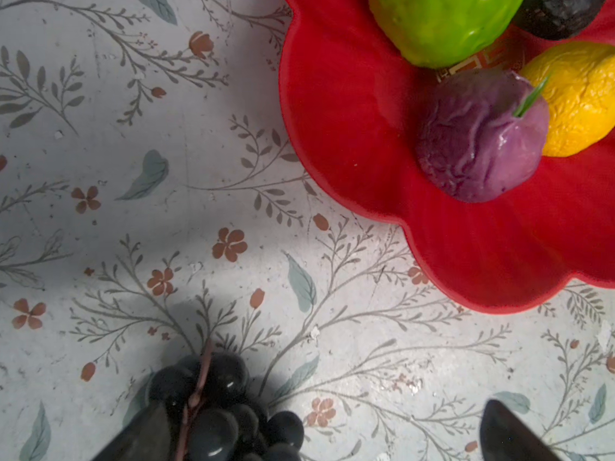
What's the actual width across the purple ball? I need it in millimetres.
52 mm.
Compare the fruit bowl with the purple ball: which one is closer to the camera?
The purple ball.
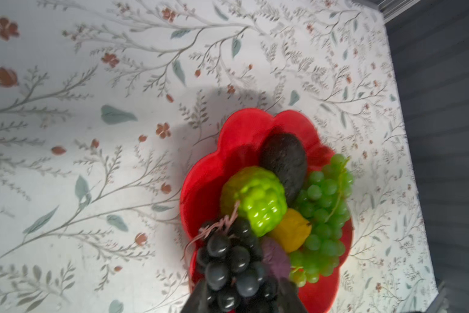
What's the actual width across the bumpy lime-green fruit? I need it in millimetres.
67 mm.
Compare the fruit bowl with the bumpy lime-green fruit: which one is closer to the camera?
The bumpy lime-green fruit.
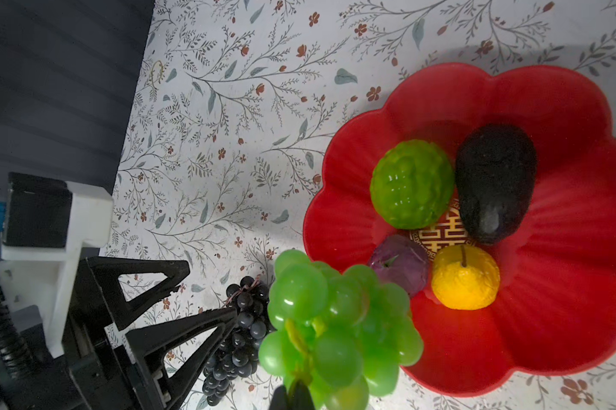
What's the actual width across the green bumpy fruit @ column 412, row 180? I need it in millimetres.
66 mm.
